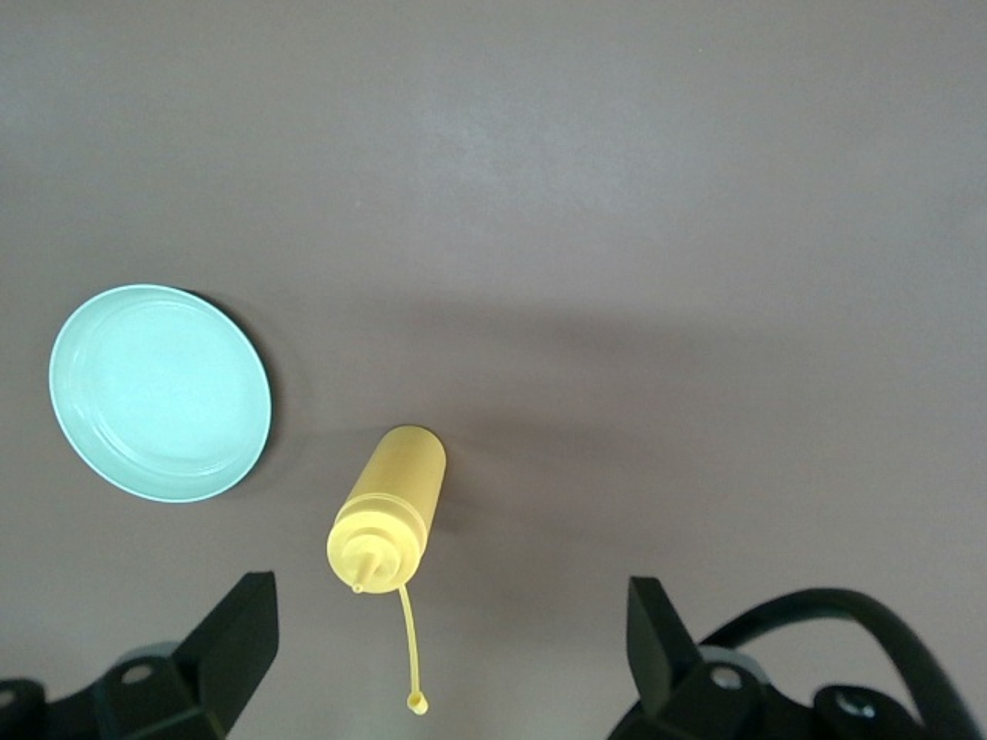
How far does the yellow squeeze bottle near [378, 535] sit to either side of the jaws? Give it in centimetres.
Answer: 6.3 cm to the left to line up with the yellow squeeze bottle near [378, 535].
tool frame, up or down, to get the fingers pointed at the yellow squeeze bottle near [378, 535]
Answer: In gripper coordinates, the vertical direction toward the yellow squeeze bottle near [378, 535] is down.
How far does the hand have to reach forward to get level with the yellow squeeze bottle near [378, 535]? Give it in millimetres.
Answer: That'd be 210 mm.
